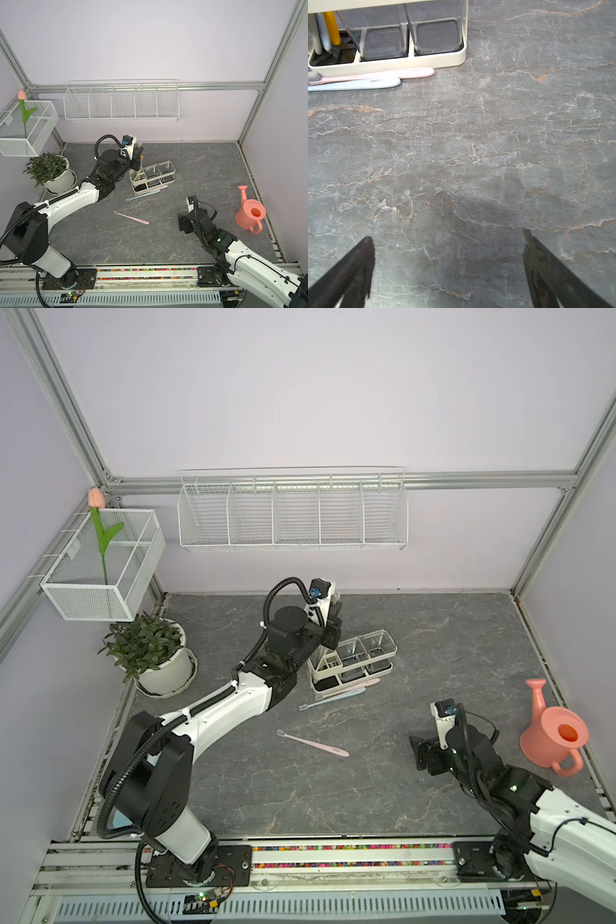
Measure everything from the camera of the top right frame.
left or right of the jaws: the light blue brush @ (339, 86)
left
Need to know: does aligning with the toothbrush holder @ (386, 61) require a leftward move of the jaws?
yep
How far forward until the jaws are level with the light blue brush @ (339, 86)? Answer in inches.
~7.5 inches
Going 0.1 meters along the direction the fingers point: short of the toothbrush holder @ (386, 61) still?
yep
